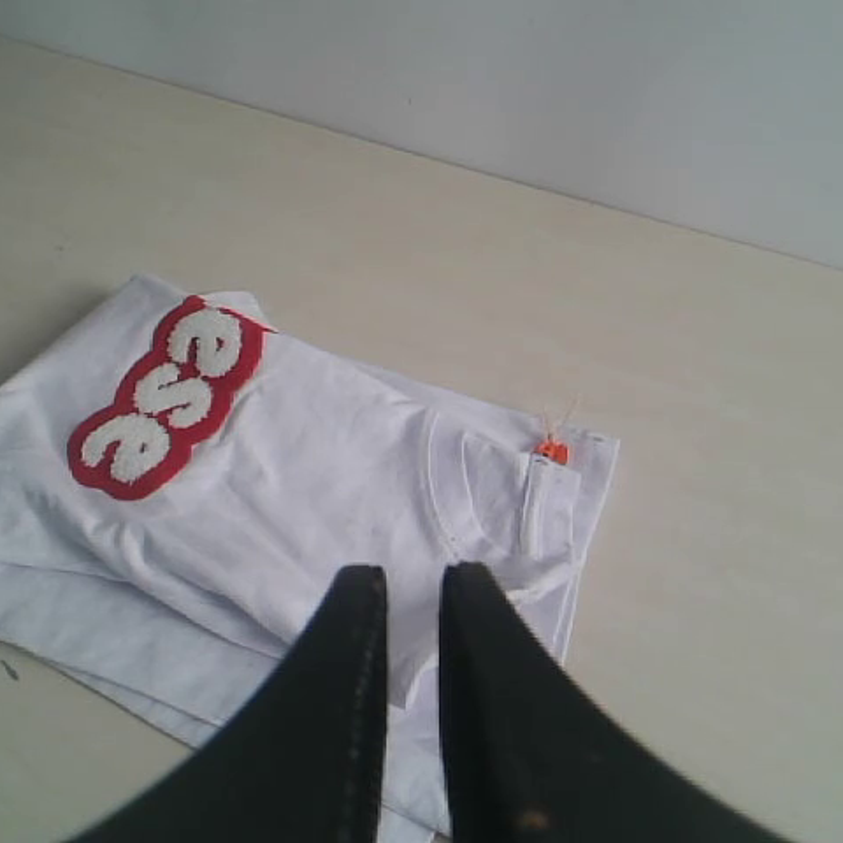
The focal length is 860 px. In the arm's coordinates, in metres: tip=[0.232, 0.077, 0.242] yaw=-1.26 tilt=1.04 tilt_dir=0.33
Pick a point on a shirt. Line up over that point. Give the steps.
Shirt: at (324, 475)
Where the gripper would land: below the picture
Error right in the picture ~ -0.046 m
Error up in the picture ~ 0.199 m
Picture right, in the arm's axes = (cos(yaw), sin(yaw)) = (cos(-1.26), sin(-1.26)) = (0.306, -0.952)
Picture up, in the arm's axes = (-sin(yaw), cos(yaw)) = (0.952, 0.306)
Move = error right * picture right + error up * picture up = -0.046 * (0.306, -0.952) + 0.199 * (0.952, 0.306) = (0.175, 0.105) m
Target = tip + move = (0.232, 0.077) + (0.175, 0.105) = (0.407, 0.182) m
Distance to move = sqrt(0.175**2 + 0.105**2) = 0.204 m
Lined up to begin with (within 0.02 m)? 0.204 >= 0.02, so no
